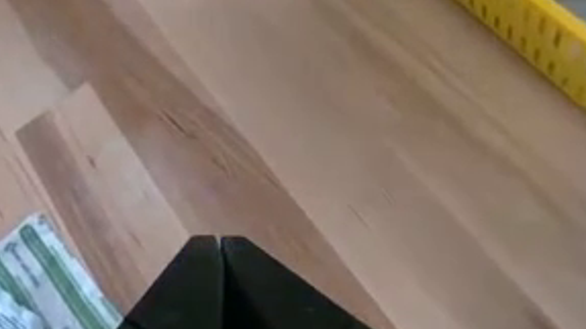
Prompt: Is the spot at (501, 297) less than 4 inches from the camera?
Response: no

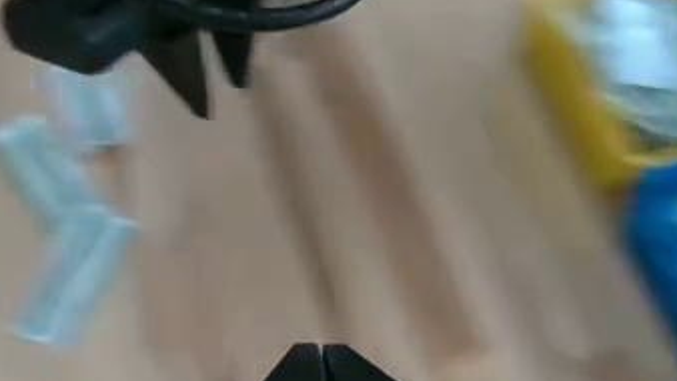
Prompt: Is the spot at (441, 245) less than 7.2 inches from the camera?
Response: no

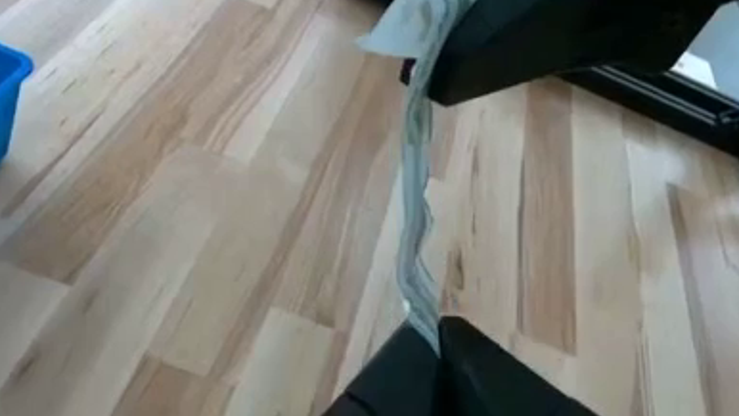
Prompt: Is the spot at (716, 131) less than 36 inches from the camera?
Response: yes

